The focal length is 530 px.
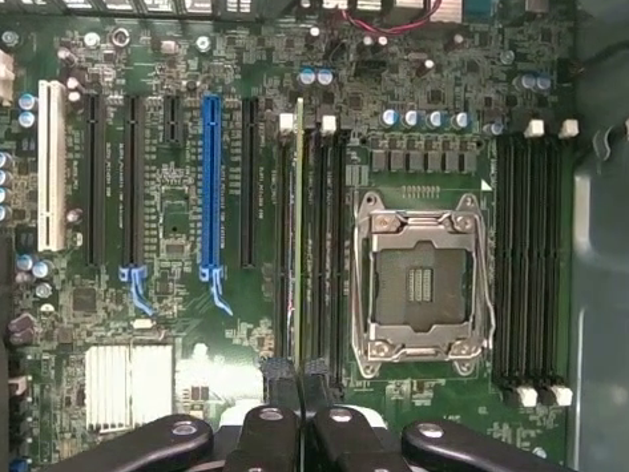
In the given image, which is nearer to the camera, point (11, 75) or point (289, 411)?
point (289, 411)

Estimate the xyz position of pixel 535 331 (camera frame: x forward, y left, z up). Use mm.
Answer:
(309, -124, -54)

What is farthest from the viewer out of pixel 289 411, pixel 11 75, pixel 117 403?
pixel 117 403

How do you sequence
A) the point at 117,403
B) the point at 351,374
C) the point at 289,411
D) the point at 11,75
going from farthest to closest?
the point at 351,374 → the point at 117,403 → the point at 11,75 → the point at 289,411

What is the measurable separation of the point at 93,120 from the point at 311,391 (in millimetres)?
194

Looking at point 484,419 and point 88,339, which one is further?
point 484,419

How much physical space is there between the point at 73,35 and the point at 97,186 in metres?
0.082

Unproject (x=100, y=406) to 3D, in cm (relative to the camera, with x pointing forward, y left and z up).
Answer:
(26.8, 11.2, -8.9)

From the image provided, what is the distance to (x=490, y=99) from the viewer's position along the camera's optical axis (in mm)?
301

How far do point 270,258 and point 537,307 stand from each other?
6.08 inches

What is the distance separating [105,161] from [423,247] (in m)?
0.178

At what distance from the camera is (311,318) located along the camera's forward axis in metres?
0.289

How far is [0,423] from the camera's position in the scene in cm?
23.6

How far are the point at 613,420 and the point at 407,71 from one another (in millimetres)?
214

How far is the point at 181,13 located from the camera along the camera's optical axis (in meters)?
0.264

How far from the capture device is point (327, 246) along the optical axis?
0.944 ft

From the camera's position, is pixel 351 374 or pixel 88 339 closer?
pixel 88 339

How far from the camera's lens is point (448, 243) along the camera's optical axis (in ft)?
0.965

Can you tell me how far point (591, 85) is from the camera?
297 mm

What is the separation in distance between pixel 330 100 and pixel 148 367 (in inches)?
6.81

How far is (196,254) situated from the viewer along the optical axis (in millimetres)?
279

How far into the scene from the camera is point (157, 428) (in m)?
0.098

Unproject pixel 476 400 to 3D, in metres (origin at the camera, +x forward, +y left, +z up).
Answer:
(0.310, -0.092, -0.094)
